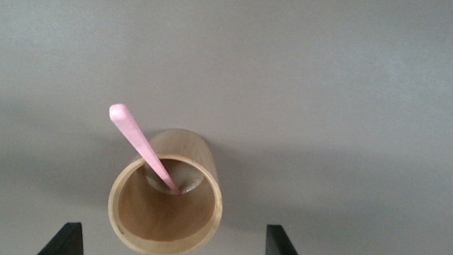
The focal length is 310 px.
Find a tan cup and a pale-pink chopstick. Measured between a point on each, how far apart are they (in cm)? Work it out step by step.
Tan cup: pixel (159, 223), depth ≈ 27.4 cm
Pale-pink chopstick: pixel (121, 117), depth ≈ 14.0 cm
Offset across the image ≈ 9.3 cm
Depth offset = 27.4 - 14.0 = 13.4 cm
Straight-line distance = √(offset across the image² + depth offset²) = √(9.3² + 13.4²) = 16.3 cm
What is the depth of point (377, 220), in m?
0.358
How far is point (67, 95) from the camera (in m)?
0.344
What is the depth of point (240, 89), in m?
0.342
